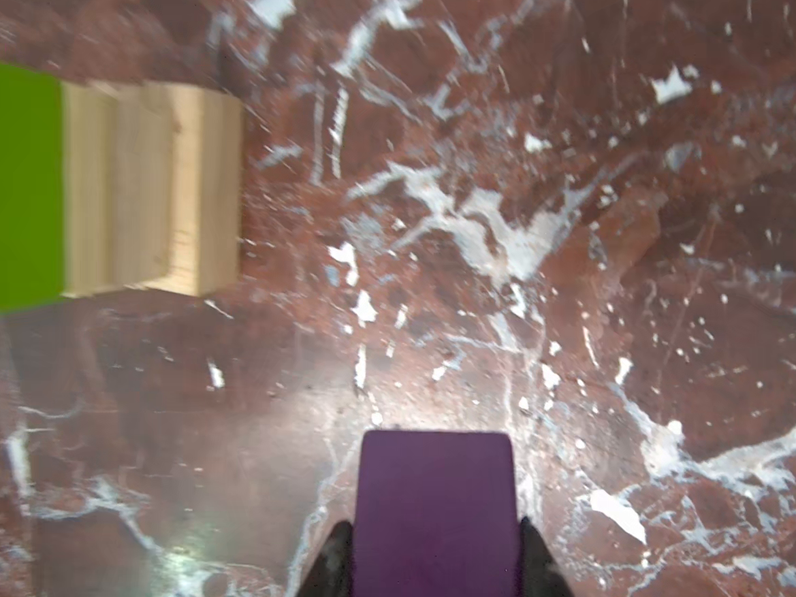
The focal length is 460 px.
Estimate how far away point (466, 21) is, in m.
0.175
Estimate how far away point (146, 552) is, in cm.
25.0
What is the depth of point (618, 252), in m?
0.177
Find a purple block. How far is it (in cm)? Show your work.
Location: (438, 539)
Opposite edges: (353, 558), (519, 558)
Apparent size = 519 - 353 = 166 px
True size: about 2.9 cm
Depth = focal length * true size / apparent size = 460 * 2.9 / 166 = 8.0 cm
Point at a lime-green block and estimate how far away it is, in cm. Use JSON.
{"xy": [2, 99], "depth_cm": 11.5}
